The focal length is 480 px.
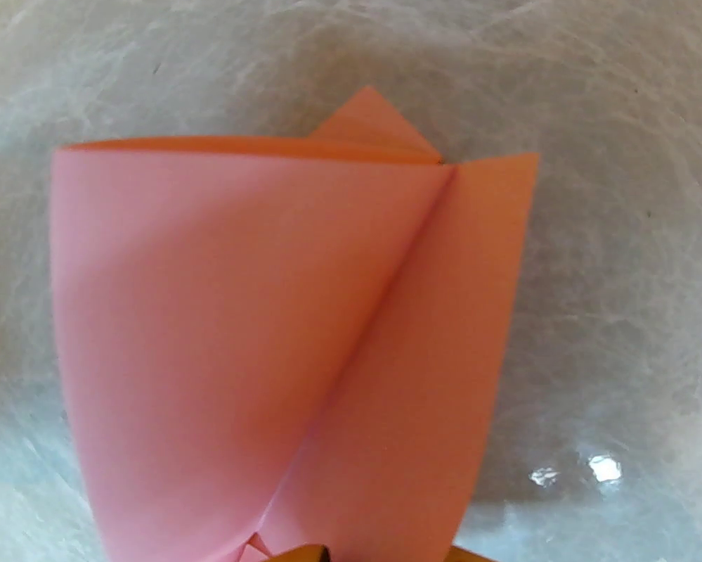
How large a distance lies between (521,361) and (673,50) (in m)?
0.087

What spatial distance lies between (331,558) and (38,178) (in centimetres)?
12.7

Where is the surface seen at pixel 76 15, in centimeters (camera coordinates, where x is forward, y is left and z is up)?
(10.5, 8.4, 8.3)

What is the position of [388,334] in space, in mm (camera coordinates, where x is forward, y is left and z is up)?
(91, -7, -10)

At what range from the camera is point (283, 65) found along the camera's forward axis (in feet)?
0.320

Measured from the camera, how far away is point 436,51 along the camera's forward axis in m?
0.093

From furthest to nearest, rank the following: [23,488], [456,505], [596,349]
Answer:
1. [23,488]
2. [596,349]
3. [456,505]

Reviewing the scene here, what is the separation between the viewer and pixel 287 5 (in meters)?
0.096

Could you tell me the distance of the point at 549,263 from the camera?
9.3cm

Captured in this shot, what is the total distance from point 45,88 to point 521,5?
0.132 metres

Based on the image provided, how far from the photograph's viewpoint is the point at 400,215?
3.55 inches

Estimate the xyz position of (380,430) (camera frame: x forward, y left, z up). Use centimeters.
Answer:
(8.7, -0.6, -2.9)

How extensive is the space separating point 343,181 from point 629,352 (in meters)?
0.073

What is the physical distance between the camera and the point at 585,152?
9.0 centimetres

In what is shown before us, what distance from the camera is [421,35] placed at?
0.093 m

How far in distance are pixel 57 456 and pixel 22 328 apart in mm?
41

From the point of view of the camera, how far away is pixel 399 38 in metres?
0.094

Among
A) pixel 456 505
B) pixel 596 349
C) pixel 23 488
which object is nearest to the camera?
pixel 456 505

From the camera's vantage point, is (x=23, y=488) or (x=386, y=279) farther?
(x=23, y=488)

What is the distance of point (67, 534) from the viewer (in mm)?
121

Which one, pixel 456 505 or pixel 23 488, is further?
pixel 23 488

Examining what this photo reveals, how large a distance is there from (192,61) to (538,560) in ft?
0.503

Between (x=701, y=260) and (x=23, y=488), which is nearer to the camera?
(x=701, y=260)
